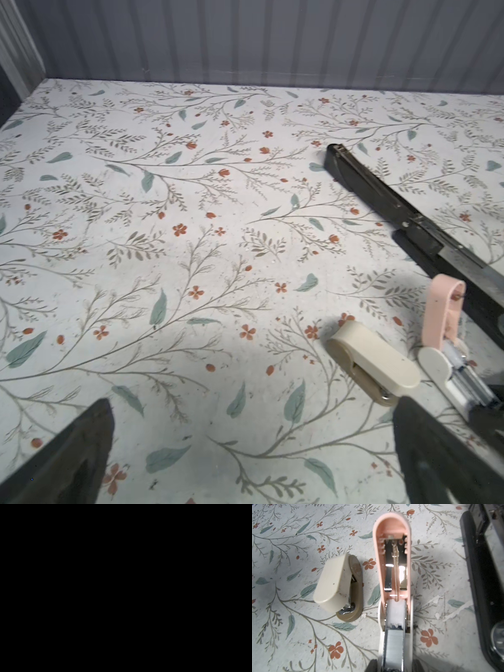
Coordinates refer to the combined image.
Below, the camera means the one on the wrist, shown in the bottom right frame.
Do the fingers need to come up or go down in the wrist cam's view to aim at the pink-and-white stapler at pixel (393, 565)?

up

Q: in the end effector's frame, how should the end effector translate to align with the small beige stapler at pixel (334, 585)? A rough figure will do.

left: 0.05 metres, up: 0.05 metres

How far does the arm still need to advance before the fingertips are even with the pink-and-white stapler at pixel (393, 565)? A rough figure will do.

0.02 metres

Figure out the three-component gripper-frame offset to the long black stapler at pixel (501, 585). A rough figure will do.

right: 0.08 metres, up: 0.05 metres, forward: 0.02 metres

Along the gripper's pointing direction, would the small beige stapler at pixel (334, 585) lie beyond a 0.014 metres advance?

yep

